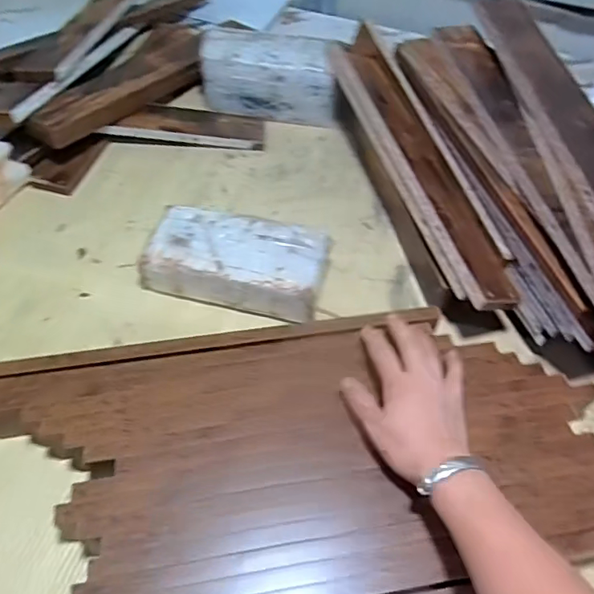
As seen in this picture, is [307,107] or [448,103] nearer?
[448,103]

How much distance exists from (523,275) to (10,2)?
1112mm

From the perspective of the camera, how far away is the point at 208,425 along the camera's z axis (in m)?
0.470

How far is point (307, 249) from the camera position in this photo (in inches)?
24.04

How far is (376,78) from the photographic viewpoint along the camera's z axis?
0.743 m

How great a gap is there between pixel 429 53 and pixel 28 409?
24.84 inches

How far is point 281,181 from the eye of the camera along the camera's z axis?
2.534 feet

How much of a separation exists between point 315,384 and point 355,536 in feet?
0.450

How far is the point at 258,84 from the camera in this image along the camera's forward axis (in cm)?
80.9

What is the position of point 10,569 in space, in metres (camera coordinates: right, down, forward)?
(-0.246, 0.234, 0.450)

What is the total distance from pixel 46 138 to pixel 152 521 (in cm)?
51.5

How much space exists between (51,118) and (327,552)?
0.611m

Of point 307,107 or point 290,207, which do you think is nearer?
point 290,207

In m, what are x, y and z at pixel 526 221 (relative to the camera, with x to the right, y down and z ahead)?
(0.241, -0.080, 0.550)

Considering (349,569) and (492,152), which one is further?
(492,152)

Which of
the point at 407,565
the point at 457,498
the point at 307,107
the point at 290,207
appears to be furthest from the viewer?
the point at 307,107

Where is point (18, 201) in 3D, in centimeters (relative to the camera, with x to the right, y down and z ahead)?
(-37.3, -12.7, 70.1)

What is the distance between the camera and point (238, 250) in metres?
0.603

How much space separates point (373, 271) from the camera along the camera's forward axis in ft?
2.213

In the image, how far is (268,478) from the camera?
0.452 m

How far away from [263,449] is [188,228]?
0.936 ft

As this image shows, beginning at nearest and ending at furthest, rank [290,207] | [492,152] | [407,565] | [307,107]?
[407,565]
[492,152]
[290,207]
[307,107]

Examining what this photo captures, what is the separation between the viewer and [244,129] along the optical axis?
2.648 ft
